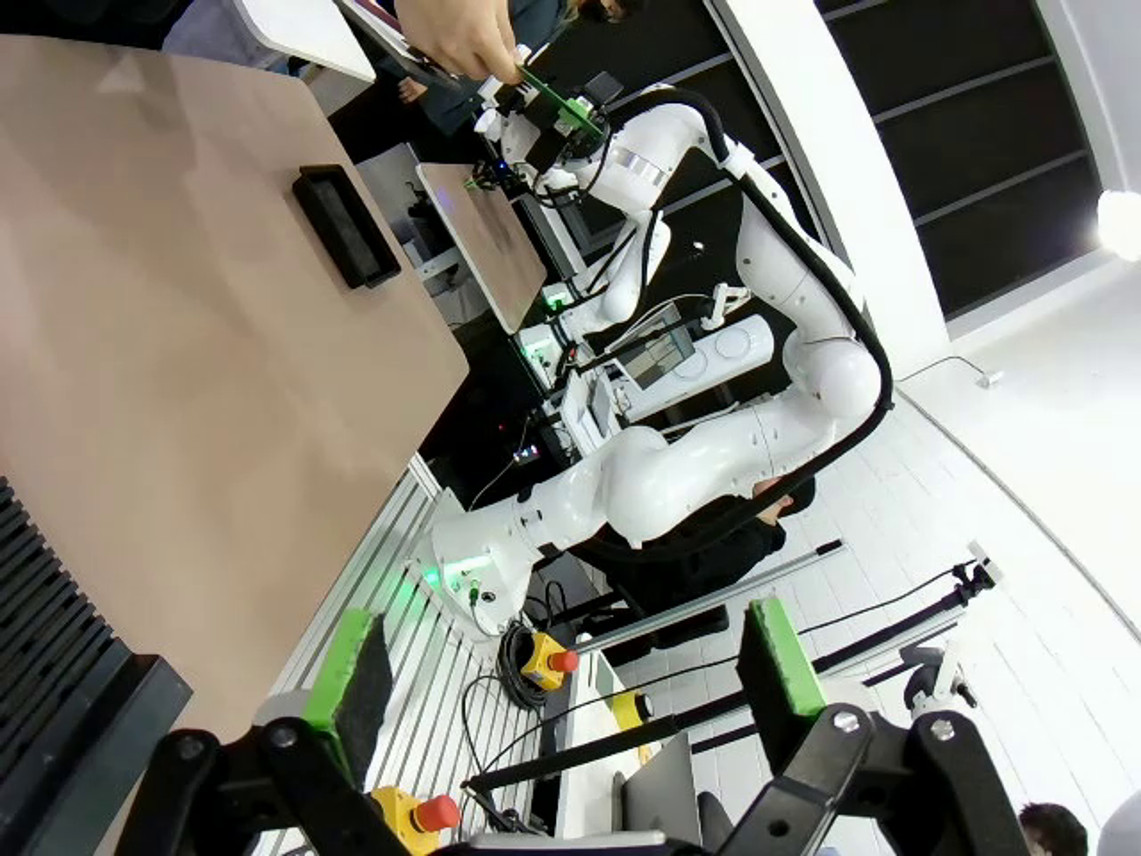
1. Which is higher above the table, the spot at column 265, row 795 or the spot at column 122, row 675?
the spot at column 265, row 795
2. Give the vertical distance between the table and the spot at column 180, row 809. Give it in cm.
27.0 centimeters
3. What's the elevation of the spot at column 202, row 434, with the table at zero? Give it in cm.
0.0 centimeters
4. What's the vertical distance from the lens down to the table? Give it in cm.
36.2 centimeters
